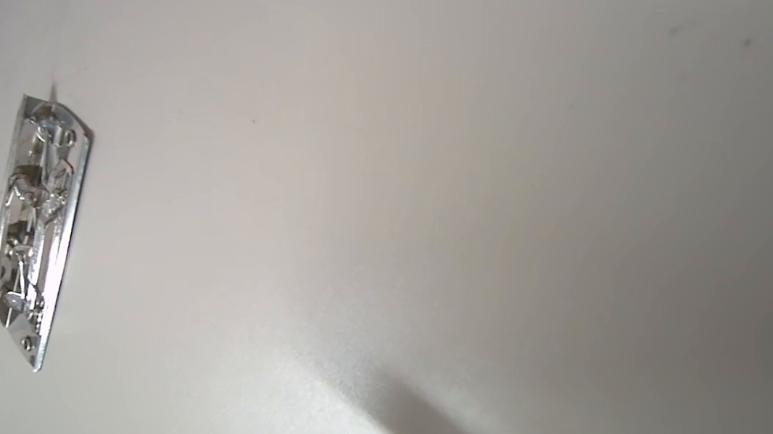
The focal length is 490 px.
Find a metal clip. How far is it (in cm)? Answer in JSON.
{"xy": [48, 135], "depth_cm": 19.2}
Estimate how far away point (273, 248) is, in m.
0.128
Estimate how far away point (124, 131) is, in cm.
16.4
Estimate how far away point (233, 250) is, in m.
0.137
